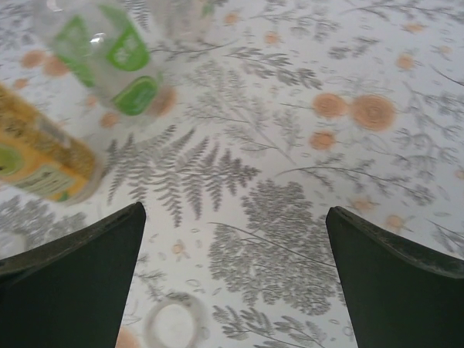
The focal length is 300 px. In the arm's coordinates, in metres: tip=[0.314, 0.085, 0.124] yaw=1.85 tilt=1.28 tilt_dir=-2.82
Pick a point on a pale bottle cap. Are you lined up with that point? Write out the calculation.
Pale bottle cap: at (174, 329)
Going straight down, the gripper lands at: (255, 250)
Offset right in the picture ≈ -0.066 m
Offset up in the picture ≈ -0.061 m
Picture right, in the arm's axes = (cos(yaw), sin(yaw)) = (cos(1.85), sin(1.85)) = (-0.276, 0.961)
Picture up, in the arm's axes = (-sin(yaw), cos(yaw)) = (-0.961, -0.276)
Move = offset right × picture right + offset up × picture up = -0.066 × (-0.276, 0.961) + (-0.061) × (-0.961, -0.276) = (0.077, -0.047) m
Target = tip + move = (0.314, 0.085) + (0.077, -0.047) = (0.391, 0.038) m
Distance to move = √(0.077² + (-0.047)²) = 0.090 m
Lined up (within 0.02 m)? 0.090 ≥ 0.02, so no
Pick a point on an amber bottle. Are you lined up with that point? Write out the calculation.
Amber bottle: at (36, 159)
Going straight down, the gripper lands at: (255, 250)
Offset right in the picture ≈ -0.155 m
Offset up in the picture ≈ 0.055 m
Picture right, in the arm's axes = (cos(yaw), sin(yaw)) = (cos(1.85), sin(1.85)) = (-0.276, 0.961)
Picture up, in the arm's axes = (-sin(yaw), cos(yaw)) = (-0.961, -0.276)
Move = offset right × picture right + offset up × picture up = -0.155 × (-0.276, 0.961) + 0.055 × (-0.961, -0.276) = (-0.010, -0.164) m
Target = tip + move = (0.314, 0.085) + (-0.010, -0.164) = (0.304, -0.079) m
Distance to move = √((-0.010)² + (-0.164)²) = 0.164 m
Lined up (within 0.02 m)? 0.164 ≥ 0.02, so no
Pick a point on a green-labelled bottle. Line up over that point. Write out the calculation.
Green-labelled bottle: at (106, 51)
Going straight down, the gripper lands at: (255, 250)
Offset right in the picture ≈ -0.102 m
Offset up in the picture ≈ 0.131 m
Picture right, in the arm's axes = (cos(yaw), sin(yaw)) = (cos(1.85), sin(1.85)) = (-0.276, 0.961)
Picture up, in the arm's axes = (-sin(yaw), cos(yaw)) = (-0.961, -0.276)
Move = offset right × picture right + offset up × picture up = -0.102 × (-0.276, 0.961) + 0.131 × (-0.961, -0.276) = (-0.098, -0.134) m
Target = tip + move = (0.314, 0.085) + (-0.098, -0.134) = (0.216, -0.049) m
Distance to move = √((-0.098)² + (-0.134)²) = 0.166 m
Lined up to begin with (within 0.02 m)? 0.166 ≥ 0.02, so no
